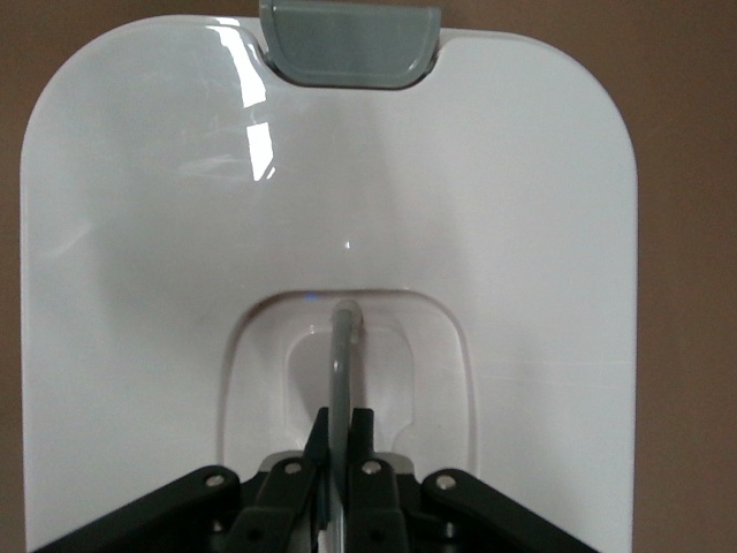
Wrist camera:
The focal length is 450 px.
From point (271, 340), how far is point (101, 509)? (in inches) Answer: 3.3
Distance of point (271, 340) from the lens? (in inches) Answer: 6.4
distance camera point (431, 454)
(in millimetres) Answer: 164
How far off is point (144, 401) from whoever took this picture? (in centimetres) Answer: 15.6
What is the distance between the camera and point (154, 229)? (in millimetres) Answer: 155
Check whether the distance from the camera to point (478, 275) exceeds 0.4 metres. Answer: No.
